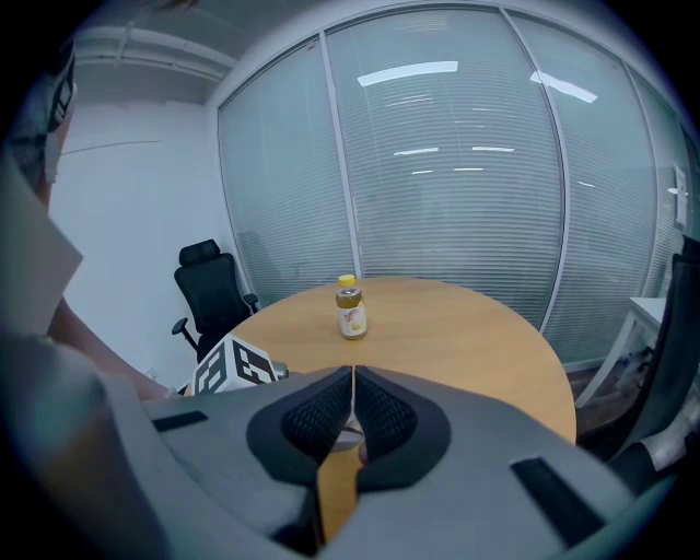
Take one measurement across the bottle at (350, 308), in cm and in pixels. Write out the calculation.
Physical size ≈ 17.0 cm
Edge pixels: (346, 274), (355, 338)
Apparent size = √((355 − 346)² + (338 − 274)²) = 65 px
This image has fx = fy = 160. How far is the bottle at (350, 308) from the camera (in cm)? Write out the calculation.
Depth = focal length × physical size ÷ apparent size = 160 × 17.0 ÷ 65 = 41.8 cm
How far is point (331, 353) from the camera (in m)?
0.396
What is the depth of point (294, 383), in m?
0.083
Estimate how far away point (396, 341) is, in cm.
40.6
